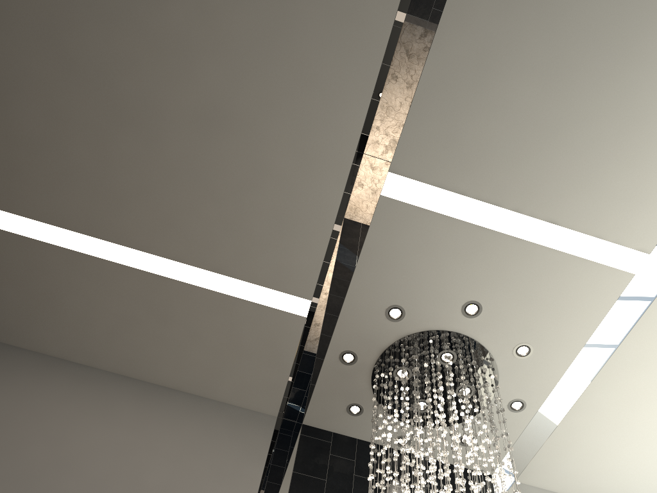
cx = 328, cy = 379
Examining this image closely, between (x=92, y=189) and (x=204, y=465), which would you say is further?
(x=204, y=465)

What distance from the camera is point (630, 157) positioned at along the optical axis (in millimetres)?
4234

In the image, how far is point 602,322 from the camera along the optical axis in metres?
5.14

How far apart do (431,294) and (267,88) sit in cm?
223

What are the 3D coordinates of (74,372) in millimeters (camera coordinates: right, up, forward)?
(-2760, 74, 6018)

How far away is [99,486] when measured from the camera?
5.06 m

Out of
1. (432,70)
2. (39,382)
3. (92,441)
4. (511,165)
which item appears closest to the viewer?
(432,70)

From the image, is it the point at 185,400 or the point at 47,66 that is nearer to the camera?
the point at 47,66

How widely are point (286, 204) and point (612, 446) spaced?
4356 millimetres

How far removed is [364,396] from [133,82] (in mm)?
3565

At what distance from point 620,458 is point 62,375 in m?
6.20

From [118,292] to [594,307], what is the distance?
4.54m

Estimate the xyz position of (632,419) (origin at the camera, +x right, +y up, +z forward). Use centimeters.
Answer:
(320, -42, 583)

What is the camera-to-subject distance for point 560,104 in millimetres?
4054

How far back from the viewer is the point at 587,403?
18.9 feet

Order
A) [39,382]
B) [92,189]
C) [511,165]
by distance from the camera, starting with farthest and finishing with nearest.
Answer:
[39,382]
[92,189]
[511,165]

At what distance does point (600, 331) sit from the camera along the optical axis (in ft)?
17.1

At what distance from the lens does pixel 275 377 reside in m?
5.97

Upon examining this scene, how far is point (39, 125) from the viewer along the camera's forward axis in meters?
4.54

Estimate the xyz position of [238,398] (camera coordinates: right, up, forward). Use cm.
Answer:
(-101, -21, 622)

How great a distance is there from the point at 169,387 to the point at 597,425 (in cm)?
469

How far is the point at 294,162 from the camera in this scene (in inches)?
178

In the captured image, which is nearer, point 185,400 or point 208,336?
point 208,336
